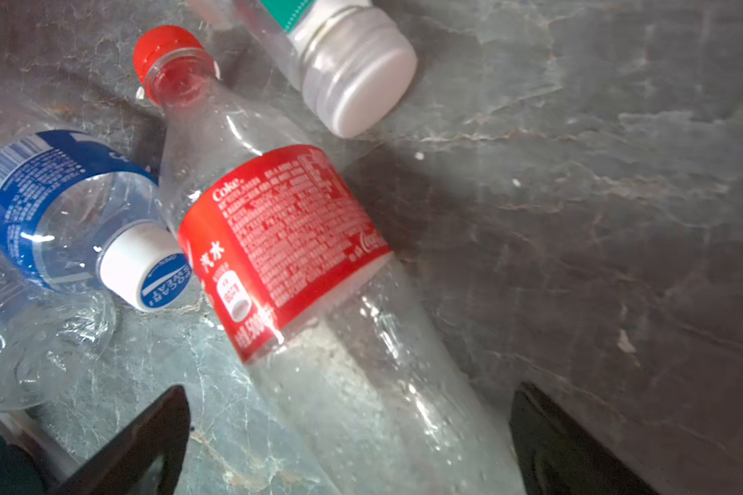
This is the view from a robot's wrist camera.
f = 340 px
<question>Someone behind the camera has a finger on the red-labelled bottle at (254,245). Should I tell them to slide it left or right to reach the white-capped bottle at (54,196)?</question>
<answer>Left.</answer>
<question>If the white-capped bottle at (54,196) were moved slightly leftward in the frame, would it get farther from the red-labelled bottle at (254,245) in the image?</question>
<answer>Yes.</answer>
